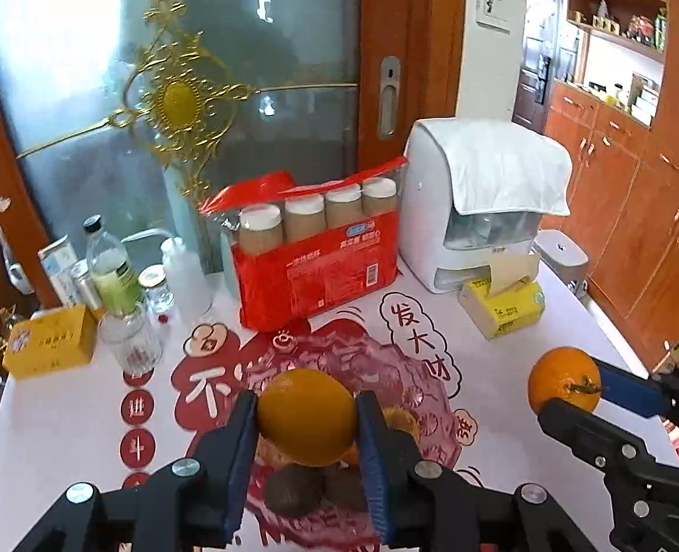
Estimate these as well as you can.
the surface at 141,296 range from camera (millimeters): 549
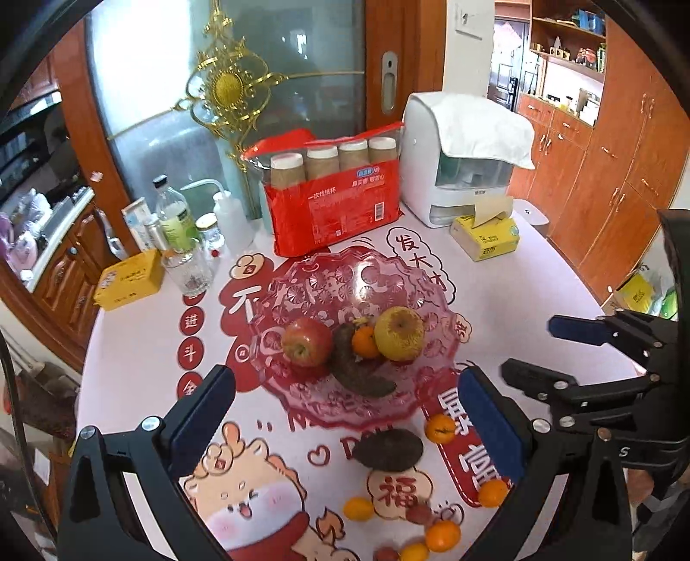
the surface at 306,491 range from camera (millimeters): 255
